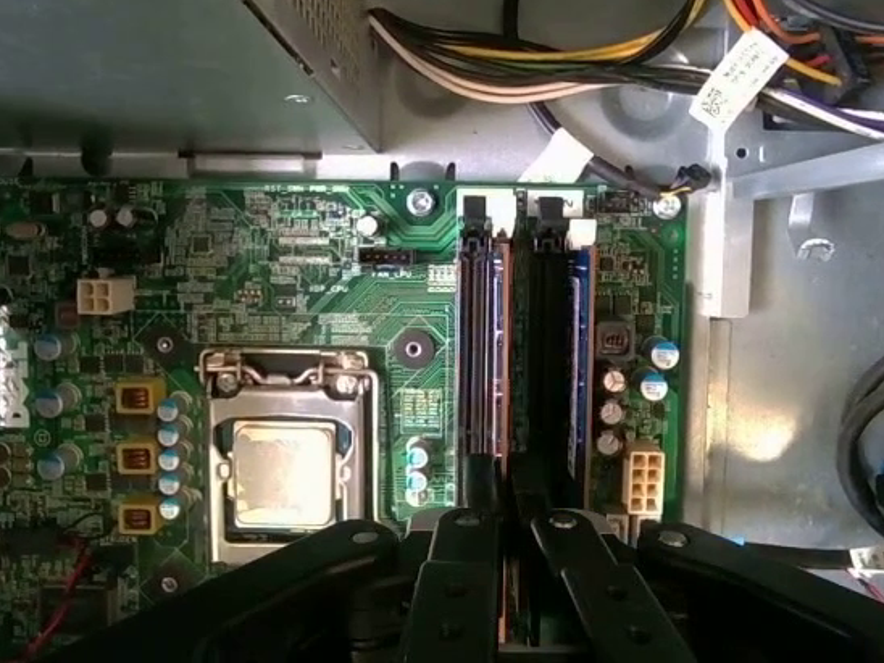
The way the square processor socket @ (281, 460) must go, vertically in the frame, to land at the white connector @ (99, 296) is up.
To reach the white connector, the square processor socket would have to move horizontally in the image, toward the left.
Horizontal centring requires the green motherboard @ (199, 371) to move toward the right.
